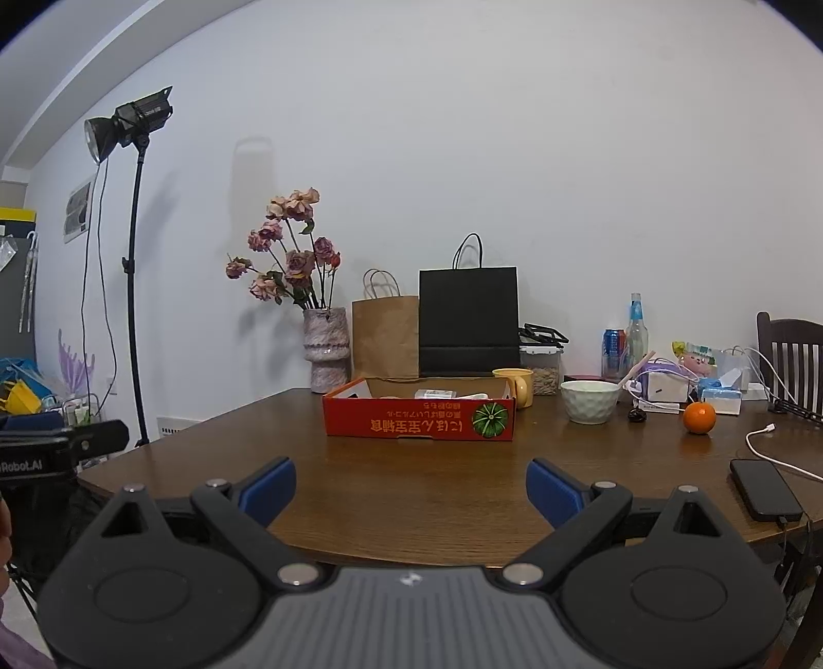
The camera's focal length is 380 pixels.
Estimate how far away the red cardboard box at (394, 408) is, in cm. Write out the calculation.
Real size ≈ 32.7 cm
Endpoints: (323, 408), (515, 408)
Size in the image = 515 - 323 = 192 px
Depth = focal length × real size / size in the image = 380 × 32.7 / 192 = 64.7 cm
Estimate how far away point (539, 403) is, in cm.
84.5
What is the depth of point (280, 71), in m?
1.08
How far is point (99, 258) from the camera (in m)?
1.42
